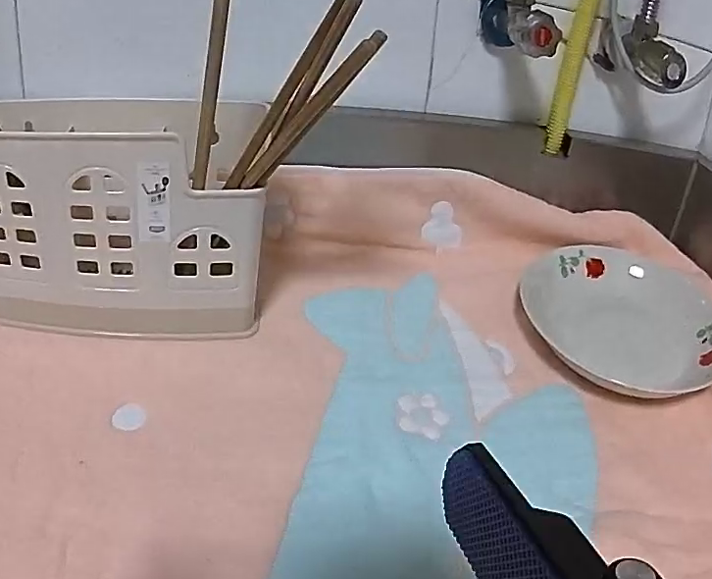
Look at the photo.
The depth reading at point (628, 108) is 53cm.
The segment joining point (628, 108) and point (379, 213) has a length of 28cm.
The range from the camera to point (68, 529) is 25cm.
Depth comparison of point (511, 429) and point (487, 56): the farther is point (487, 56).
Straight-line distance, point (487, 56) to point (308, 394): 31cm.
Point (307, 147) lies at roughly 47cm from the camera.
